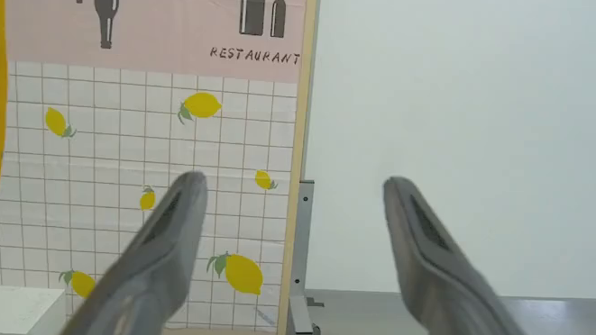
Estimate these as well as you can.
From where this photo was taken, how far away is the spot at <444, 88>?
That's 41.8 in.
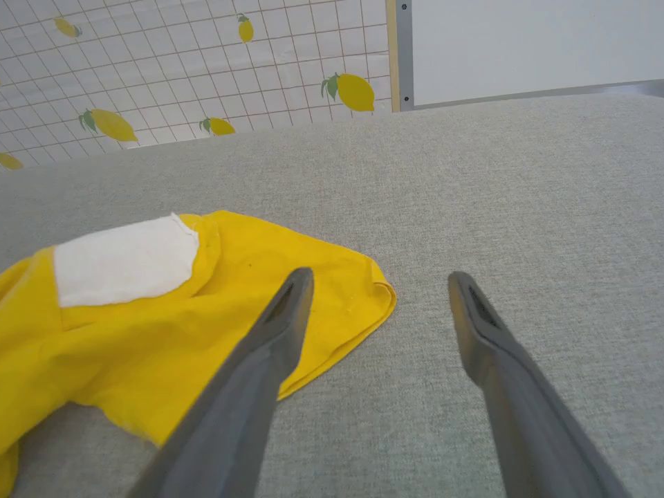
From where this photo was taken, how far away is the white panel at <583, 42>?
That's 32.0 in.
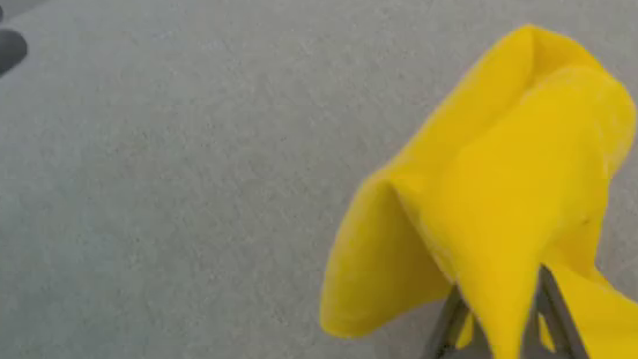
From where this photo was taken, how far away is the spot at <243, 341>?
That's 9.8 in.
